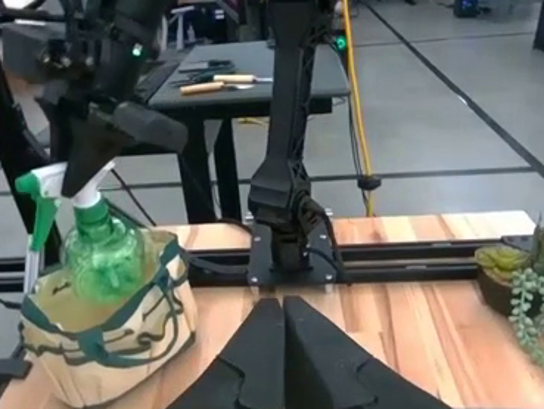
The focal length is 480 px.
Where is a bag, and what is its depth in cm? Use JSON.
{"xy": [102, 346], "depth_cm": 47.7}
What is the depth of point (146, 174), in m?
3.21
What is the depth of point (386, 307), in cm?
65.5
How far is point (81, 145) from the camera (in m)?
0.40
